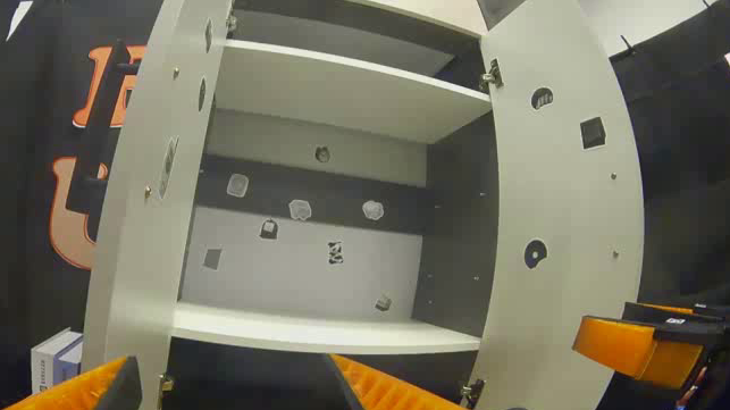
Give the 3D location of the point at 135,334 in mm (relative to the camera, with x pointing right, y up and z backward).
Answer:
(-153, -109, -204)

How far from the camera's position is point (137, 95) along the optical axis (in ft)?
0.557

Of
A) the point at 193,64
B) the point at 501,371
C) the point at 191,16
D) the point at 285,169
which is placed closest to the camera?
the point at 191,16

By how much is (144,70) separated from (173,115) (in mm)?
59

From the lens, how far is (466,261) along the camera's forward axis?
0.647m

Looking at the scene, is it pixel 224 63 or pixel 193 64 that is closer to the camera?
pixel 193 64

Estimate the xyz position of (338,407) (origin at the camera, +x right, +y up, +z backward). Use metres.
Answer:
(-0.003, -0.086, -0.120)

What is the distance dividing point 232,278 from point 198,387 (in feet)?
0.837

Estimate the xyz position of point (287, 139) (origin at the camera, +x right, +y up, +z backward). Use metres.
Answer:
(-0.157, 0.157, -0.736)

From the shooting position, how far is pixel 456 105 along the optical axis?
2.030ft

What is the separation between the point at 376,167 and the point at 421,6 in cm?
39.7

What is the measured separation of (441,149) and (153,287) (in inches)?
26.39

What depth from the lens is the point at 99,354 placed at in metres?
0.141

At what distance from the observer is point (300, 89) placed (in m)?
0.606

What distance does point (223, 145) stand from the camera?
686 millimetres

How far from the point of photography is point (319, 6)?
56.2 cm

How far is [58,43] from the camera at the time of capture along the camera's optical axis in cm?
66.6

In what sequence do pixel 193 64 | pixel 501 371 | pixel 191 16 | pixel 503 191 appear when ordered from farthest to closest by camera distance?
pixel 503 191 > pixel 501 371 > pixel 193 64 > pixel 191 16

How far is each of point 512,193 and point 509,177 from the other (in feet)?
0.098

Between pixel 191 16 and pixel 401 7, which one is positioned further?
pixel 401 7

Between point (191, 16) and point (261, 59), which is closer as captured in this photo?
point (191, 16)

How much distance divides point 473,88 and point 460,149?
139mm

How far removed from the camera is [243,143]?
70.1cm
